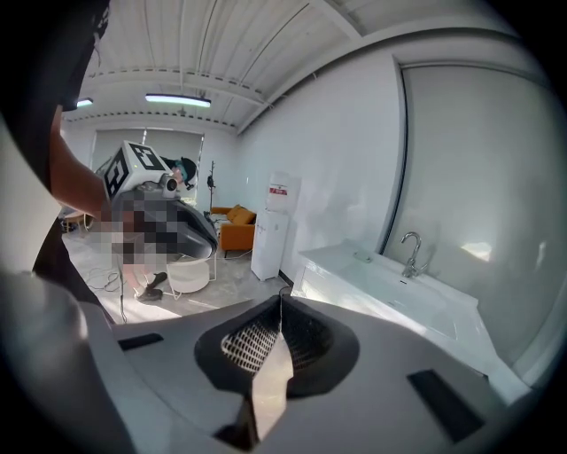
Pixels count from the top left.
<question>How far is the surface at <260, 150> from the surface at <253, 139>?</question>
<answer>0.66 m</answer>
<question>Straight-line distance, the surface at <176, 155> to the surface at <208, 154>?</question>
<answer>0.94 m</answer>
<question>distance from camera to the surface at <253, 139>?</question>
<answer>2.68 m</answer>
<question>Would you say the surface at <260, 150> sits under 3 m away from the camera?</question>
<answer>Yes</answer>
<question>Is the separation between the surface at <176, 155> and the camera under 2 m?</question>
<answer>No</answer>
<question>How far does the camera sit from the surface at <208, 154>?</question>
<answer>3.34 m</answer>
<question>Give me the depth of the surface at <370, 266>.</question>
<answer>0.71 m</answer>
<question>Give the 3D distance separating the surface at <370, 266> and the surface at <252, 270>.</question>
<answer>1.42 m</answer>
